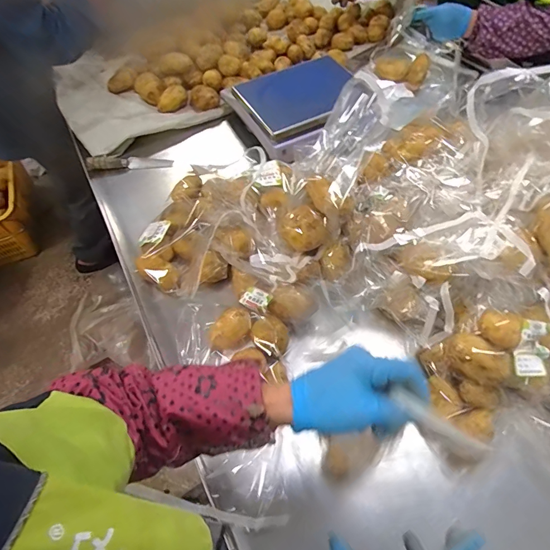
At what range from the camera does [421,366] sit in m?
0.65

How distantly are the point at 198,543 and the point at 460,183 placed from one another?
25.11 inches

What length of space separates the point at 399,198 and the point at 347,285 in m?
0.17

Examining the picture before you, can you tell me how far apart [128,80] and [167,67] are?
115mm

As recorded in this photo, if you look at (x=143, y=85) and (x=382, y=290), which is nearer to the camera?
(x=382, y=290)

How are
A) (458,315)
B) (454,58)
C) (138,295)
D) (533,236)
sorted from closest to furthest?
(533,236) < (458,315) < (138,295) < (454,58)

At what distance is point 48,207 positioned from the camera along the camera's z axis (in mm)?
1645

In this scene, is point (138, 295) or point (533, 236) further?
point (138, 295)

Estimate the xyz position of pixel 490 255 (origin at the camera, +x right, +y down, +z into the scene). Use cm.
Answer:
(28.7, -2.6, 53.1)

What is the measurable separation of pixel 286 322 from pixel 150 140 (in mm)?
603

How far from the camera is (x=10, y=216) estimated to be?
1.55m

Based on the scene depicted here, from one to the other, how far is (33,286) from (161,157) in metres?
1.11

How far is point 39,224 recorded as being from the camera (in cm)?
165.8

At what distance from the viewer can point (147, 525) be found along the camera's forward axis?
0.21 meters

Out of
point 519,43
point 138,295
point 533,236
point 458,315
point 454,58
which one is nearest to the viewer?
point 533,236

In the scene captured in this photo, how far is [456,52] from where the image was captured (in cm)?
107.0

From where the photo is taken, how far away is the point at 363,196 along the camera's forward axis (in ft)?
2.17

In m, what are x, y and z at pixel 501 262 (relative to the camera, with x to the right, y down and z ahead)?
(0.330, -0.019, 0.579)

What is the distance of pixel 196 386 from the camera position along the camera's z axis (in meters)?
0.39

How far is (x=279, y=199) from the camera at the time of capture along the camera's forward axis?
714 millimetres

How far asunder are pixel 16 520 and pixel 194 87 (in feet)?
3.53

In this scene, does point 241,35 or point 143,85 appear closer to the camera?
point 143,85

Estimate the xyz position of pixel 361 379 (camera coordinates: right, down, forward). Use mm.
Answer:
(75, 90, 348)
